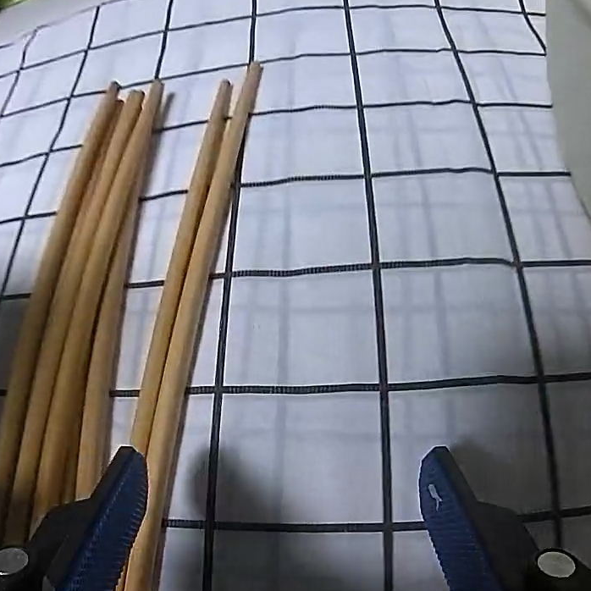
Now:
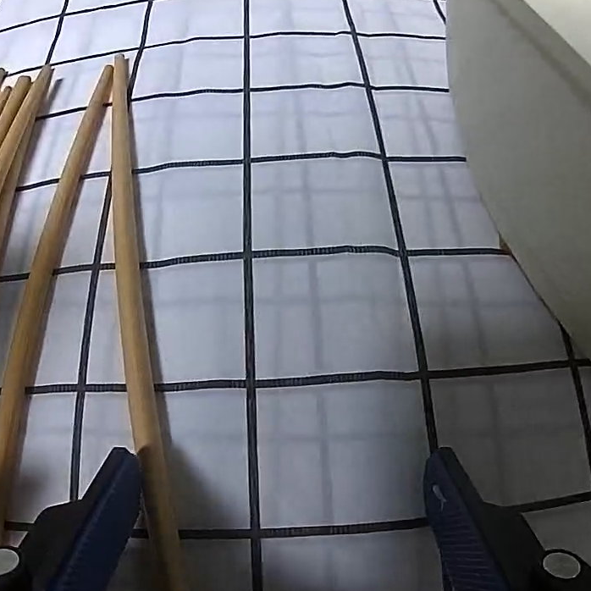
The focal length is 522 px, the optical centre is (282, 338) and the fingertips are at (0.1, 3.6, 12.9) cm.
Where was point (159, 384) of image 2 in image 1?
[295, 387]
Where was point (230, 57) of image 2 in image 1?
[340, 73]
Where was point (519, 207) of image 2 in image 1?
out of view
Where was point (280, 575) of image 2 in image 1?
[405, 566]
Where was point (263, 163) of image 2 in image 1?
[383, 178]
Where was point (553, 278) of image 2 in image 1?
out of view
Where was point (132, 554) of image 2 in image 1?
[265, 547]
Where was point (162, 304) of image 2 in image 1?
[295, 312]
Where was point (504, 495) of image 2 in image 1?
out of view
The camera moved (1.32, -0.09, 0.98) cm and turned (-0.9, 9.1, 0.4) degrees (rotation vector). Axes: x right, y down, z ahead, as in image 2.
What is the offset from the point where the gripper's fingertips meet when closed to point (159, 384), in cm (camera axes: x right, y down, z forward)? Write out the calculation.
In image 1: (295, 387)
Lens distortion: small
Corrected for the turn = (295, 387) rotated by (0.9, -9.1, -0.4) degrees = (212, 379)
Shift in x = 212 - 159 = 53 px
Pixels from centre = 212 - 282 = -70 px
Depth = (focal length · move right - pixels from centre · move ahead) / shift = (522 · 1.32 - (-70) · 0.98) / 53 = (689.04 - (-68.6)) / 53 = 757.64 / 53 = 14.3 cm
Right of the camera = (x - centre x) · depth / focal length = (159 - 282) · 14.3 / 522 = -3.4 cm
Down from the camera = (y - centre y) · depth / focal length = (384 - 338) · 14.3 / 522 = 1.3 cm
Offset = (right, down, depth) - fingertips = (-3.4, 1.3, 14.3) - (0.1, 3.6, 12.9) = (-3.5, -2.3, 1.4) cm
Between the fingers? no
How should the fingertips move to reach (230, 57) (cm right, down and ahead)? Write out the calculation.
In image 1: (340, 73)
Lens distortion: too large to triangulate
Depth ≈ 19.2 cm
Right of the camera ≈ -2.1 cm
Down from the camera ≈ -11.6 cm
Offset = (right, down, depth) - fingertips = (-2.1, -11.6, 19.2) - (0.1, 3.6, 12.9) = (-2.2, -15.2, 6.3) cm
Between the fingers? no
